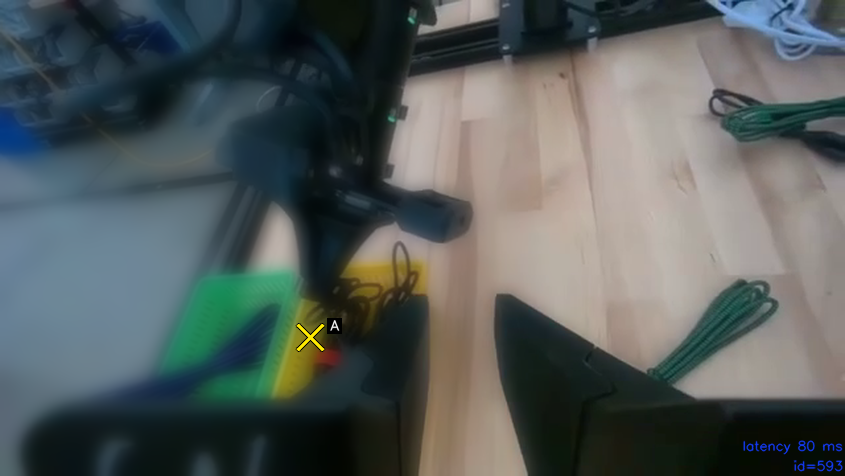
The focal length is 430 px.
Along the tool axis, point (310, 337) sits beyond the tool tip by twenty-two centimetres.
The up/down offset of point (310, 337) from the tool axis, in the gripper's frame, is fifteen centimetres down.
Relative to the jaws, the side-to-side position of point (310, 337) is eleven centimetres left.
